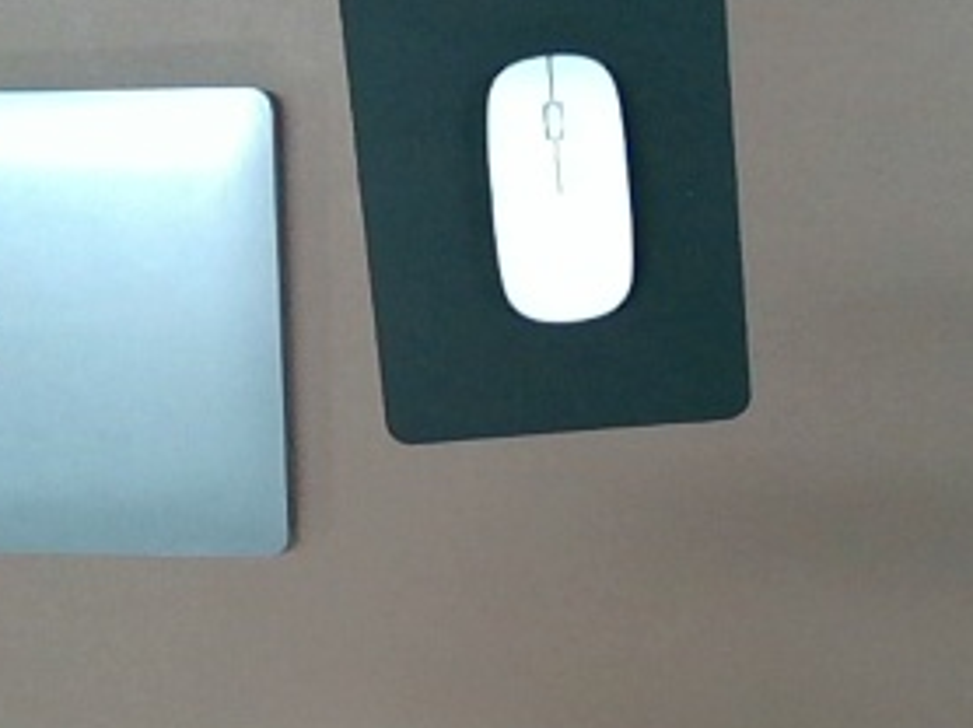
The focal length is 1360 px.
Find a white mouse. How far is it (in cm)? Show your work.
Pixel: (558, 106)
Opposite edges: (550, 58), (570, 319)
Span in the image = sqrt((570 - 550)^2 + (319 - 58)^2) = 262 px
True span ≈ 11.1 cm
Depth = focal length * true span / span in the image = 1360 * 11.1 / 262 = 57.6 cm
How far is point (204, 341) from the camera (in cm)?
61.2
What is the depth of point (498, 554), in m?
0.627
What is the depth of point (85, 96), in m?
0.597
